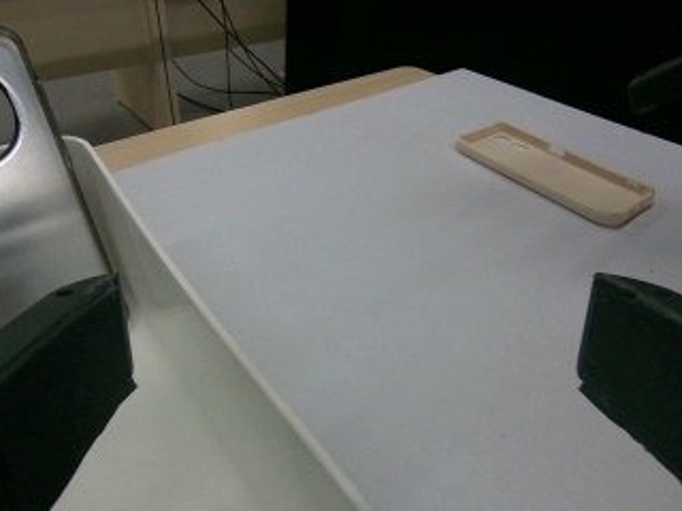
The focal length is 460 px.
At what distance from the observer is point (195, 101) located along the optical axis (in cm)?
199.6

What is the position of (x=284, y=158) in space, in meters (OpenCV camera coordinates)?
(-0.054, -0.092, 0.436)

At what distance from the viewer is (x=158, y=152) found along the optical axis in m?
0.470

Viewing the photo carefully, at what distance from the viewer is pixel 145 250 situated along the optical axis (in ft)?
0.641

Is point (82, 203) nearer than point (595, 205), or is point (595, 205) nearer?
point (82, 203)

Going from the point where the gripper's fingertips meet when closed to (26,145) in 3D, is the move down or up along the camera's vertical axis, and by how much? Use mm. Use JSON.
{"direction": "up", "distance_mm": 64}

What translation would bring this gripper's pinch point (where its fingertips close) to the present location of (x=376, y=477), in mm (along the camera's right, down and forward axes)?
(12, 96, 102)

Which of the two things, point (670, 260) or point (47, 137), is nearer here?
point (47, 137)

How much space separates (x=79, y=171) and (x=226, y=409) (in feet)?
0.522

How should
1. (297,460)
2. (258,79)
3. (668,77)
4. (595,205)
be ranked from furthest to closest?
1. (258,79)
2. (595,205)
3. (668,77)
4. (297,460)

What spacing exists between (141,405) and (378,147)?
0.328 meters

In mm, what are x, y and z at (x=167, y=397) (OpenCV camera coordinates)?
(-90, 74, 235)

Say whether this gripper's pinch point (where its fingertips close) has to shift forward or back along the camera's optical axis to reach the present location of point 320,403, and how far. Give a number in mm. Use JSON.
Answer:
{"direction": "forward", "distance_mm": 129}

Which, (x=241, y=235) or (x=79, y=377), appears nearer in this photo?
(x=79, y=377)

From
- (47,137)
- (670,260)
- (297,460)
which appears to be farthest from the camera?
(670,260)

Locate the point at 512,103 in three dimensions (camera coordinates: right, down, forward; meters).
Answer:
(0.208, -0.185, 0.572)

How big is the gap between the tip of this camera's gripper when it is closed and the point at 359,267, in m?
0.216

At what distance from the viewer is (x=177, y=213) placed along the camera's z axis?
0.356 metres

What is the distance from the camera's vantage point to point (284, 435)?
14.0cm

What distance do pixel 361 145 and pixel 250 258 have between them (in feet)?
0.654

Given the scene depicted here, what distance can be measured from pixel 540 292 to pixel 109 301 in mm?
304

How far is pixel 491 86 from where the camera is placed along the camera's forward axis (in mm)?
613

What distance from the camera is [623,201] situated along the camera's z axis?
0.411 metres

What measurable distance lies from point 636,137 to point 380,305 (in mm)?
401

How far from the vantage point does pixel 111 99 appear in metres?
2.040

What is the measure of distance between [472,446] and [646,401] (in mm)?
170

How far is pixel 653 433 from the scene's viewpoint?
0.079 metres
